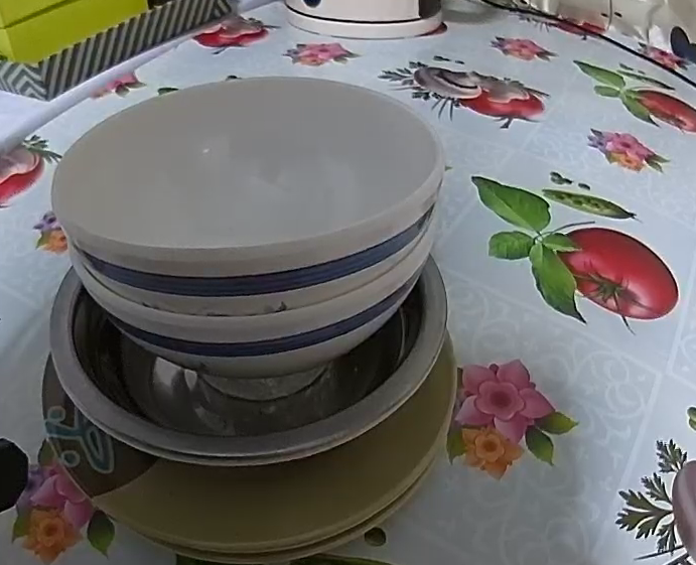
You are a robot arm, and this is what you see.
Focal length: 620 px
what is distance of the spot at pixel (x=162, y=327) to the camera
Tell me briefly.
Answer: Its depth is about 5.8in.
Estimate how far the spot at pixel (x=252, y=128) lies from the spot at pixel (x=519, y=320) in the physical scene. Tell me briefly.
Answer: 5.7in or so.
Depth of the spot at pixel (x=293, y=71) from the viewer? Tell me briefly.
Answer: Depth: 18.1in.
Not the pixel distance, the real one: how far is the spot at pixel (x=293, y=71) from the spot at pixel (x=151, y=433)? Tell me briefly.
Answer: Approximately 14.4in.
So how far away from us is the spot at pixel (x=473, y=386) in this picture? Tell me briefly.
Answer: It's about 9.7in away.
Depth of the spot at pixel (x=151, y=433) from the viewer? Tell me briefly.
Answer: Roughly 6.2in from the viewpoint.
